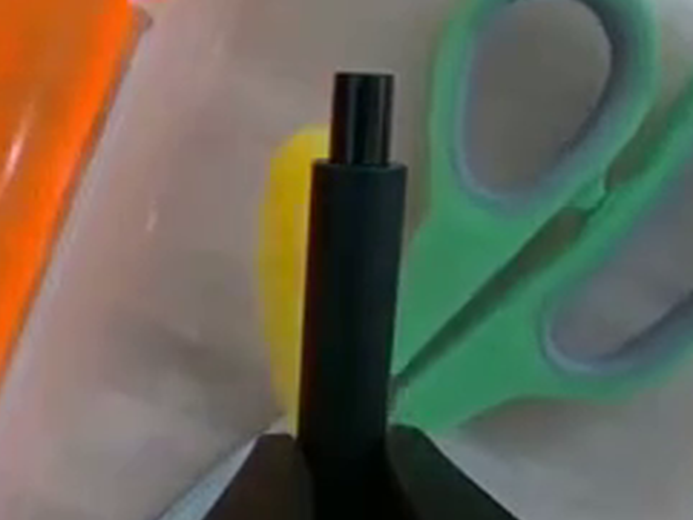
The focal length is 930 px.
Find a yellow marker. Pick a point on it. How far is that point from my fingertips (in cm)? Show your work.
Where the fingertips would meet: at (332, 465), depth ≈ 10.9 cm
Yellow marker: at (271, 254), depth ≈ 17.5 cm
Forward = object depth − fingertip depth = 17.5 − 10.9 = 6.6 cm
Right of the fingertips ≈ -0.5 cm
Down from the fingertips ≈ -2.8 cm
Straight-line distance = √(forward² + right² + down²) = √(6.6² + (-0.5)² + (-2.8)²) = 7.2 cm
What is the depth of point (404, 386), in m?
0.169
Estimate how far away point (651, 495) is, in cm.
18.3
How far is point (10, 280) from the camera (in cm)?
17.8
